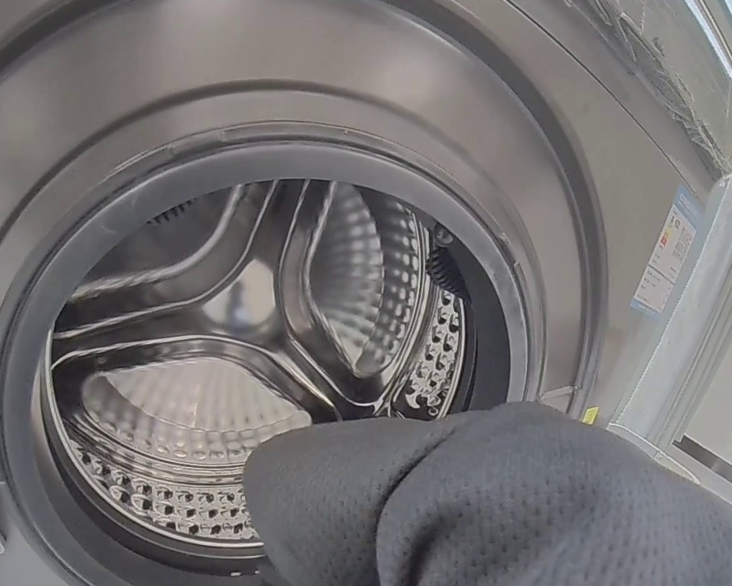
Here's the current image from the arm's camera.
Point column 731, row 293 is it farther from camera than point column 488, row 92? Write 1 for yes and 0 for no. -> 1
In this image, which is closer: point column 223, row 344 or point column 171, row 90? -> point column 171, row 90
Checking: how far is point column 488, row 92 from point column 507, row 359, in centimetres? -> 16.2
What depth would a depth sensor at the camera report for point column 126, row 214, in centimetres? -> 15.6
What is the distance between the camera and point column 566, row 113, in centimetres? -> 21.3
What's the 3D distance point column 731, row 293 to point column 126, row 214, in centimetres? -> 217.0
Depth of point column 507, row 359 from the viewer, in centimetres? -> 26.0
